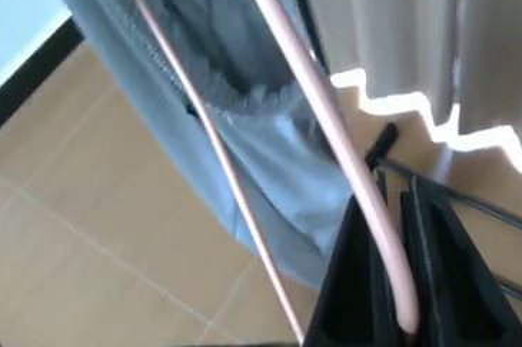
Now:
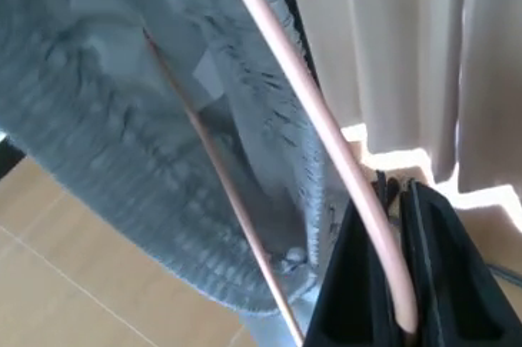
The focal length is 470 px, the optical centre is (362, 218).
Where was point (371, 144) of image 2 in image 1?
[369, 90]
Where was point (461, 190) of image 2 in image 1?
[460, 132]
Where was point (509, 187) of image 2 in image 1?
[509, 128]
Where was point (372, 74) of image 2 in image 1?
[369, 13]
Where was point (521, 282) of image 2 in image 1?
[515, 221]
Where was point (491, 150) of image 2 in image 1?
[489, 90]
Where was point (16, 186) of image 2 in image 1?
[13, 137]
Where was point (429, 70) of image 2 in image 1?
[427, 7]
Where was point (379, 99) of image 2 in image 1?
[376, 39]
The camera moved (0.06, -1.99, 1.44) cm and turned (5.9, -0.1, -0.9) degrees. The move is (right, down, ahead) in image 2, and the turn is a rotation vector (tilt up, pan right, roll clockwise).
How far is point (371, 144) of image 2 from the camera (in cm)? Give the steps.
Same point in image 1: (369, 90)
Lens distortion: small
With the camera's turn undone = (369, 90) rotated by (-5.9, 0.1, 0.9) degrees = (371, 141)
Parallax in y = 141 - 144 = -3 px, too small to triangulate
Depth ≈ 122.8 cm
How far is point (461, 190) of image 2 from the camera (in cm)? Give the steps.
Same point in image 1: (460, 132)
Lens distortion: small
With the camera's turn undone = (460, 132) rotated by (-5.9, 0.1, 0.9) degrees = (461, 183)
Parallax in y = 183 - 190 = -7 px, too small to triangulate
Depth ≈ 116.6 cm
